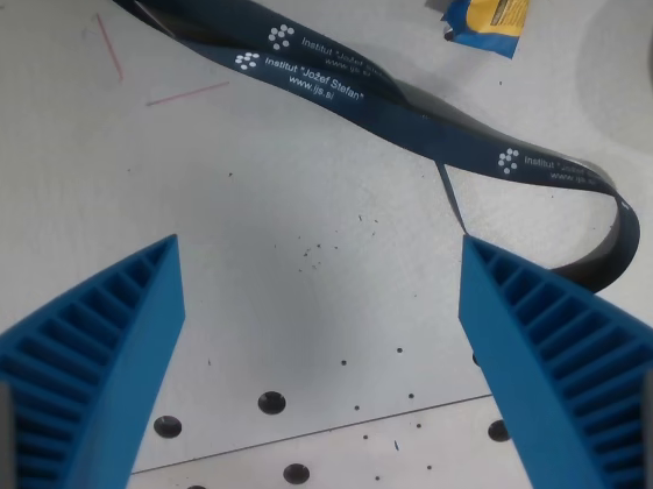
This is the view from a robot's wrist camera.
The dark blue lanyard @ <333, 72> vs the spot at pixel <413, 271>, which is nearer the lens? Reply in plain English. When the dark blue lanyard @ <333, 72> and the spot at pixel <413, 271> are compared by distance to the camera, the closer is the dark blue lanyard @ <333, 72>.
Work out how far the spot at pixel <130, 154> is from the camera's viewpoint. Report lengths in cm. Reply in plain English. Looking through the camera, the spot at pixel <130, 154> is about 37.9 centimeters away.
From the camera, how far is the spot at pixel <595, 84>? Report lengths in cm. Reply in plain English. From the lens, the spot at pixel <595, 84> is about 36.8 centimeters away.
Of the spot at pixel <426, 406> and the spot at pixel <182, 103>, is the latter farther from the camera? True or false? false
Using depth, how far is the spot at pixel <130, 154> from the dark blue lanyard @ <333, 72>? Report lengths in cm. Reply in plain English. The Euclidean distance from the spot at pixel <130, 154> to the dark blue lanyard @ <333, 72> measures 11.8 centimeters.
